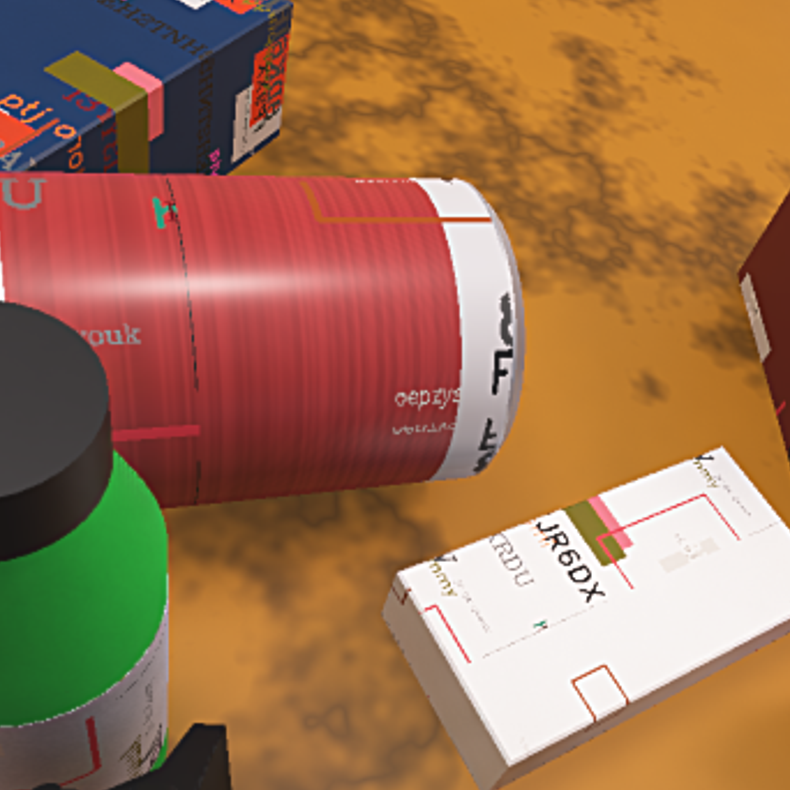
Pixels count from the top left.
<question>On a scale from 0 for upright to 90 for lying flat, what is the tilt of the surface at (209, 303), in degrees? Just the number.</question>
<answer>60</answer>
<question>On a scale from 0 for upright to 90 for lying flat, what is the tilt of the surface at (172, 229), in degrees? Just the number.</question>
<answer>85</answer>
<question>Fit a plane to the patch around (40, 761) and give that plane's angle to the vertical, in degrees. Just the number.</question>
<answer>0</answer>
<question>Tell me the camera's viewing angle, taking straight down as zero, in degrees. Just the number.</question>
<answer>42</answer>
